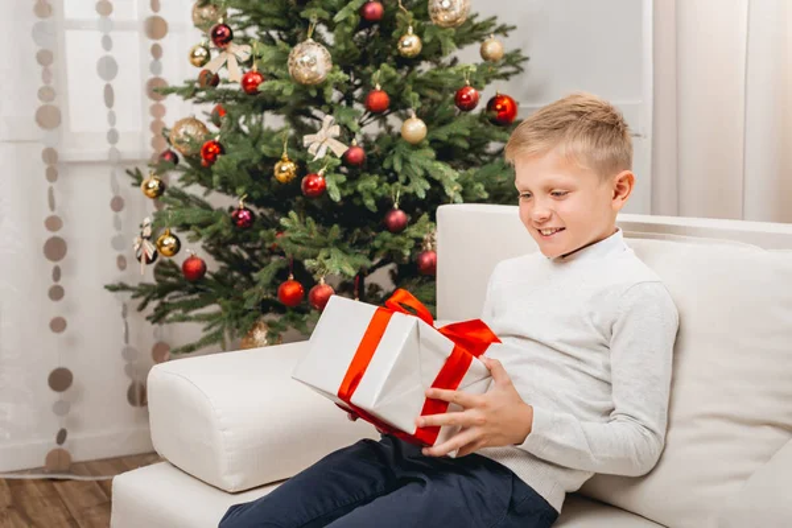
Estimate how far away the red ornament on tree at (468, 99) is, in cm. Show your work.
Opposite edges: (467, 84), (467, 111)
Real size ≈ 7.4 cm
Apparent size = 111 - 84 = 27 px
Focal length ≈ 910 px
Depth = focal length · real size / apparent size = 910 · 7.4 / 27 = 249.4 cm
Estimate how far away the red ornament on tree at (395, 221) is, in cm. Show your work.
Opposite edges: (396, 208), (396, 232)
Real size ≈ 6.5 cm
Apparent size = 232 - 208 = 24 px
Depth = focal length · real size / apparent size = 910 · 6.5 / 24 = 246.5 cm
